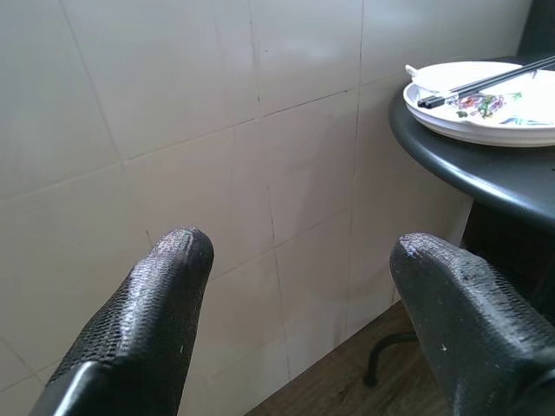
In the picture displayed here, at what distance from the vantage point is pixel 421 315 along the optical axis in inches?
3.46

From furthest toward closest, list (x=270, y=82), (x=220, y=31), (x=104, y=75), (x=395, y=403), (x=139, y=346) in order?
1. (x=395, y=403)
2. (x=270, y=82)
3. (x=220, y=31)
4. (x=104, y=75)
5. (x=139, y=346)

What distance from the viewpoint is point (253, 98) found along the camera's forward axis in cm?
46.2

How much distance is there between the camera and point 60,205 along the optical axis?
0.38m

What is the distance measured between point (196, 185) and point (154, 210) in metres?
0.06

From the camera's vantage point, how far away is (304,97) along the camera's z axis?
0.51 meters

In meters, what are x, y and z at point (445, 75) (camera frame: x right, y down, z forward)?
(0.210, -0.168, 0.450)

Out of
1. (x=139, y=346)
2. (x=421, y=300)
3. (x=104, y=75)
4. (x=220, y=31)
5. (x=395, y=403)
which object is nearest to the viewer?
(x=139, y=346)

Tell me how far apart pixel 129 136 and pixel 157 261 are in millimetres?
353

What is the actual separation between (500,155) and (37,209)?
480 mm

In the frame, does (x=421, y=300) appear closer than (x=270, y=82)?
Yes

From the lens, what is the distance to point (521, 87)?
15.53 inches

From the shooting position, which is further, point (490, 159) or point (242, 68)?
point (242, 68)

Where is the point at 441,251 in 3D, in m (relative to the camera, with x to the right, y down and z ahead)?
(0.037, 0.010, 0.082)

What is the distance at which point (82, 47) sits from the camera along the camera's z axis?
328mm

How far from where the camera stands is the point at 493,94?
368mm

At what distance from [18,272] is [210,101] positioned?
0.28 metres

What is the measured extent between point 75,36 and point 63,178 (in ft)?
0.46

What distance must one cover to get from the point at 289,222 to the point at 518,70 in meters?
0.38

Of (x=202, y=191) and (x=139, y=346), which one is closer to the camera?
(x=139, y=346)

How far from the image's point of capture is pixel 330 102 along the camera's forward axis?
1.785 feet

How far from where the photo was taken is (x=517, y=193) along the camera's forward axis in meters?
0.30

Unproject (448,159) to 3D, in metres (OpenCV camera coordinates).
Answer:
(0.174, -0.050, 0.366)
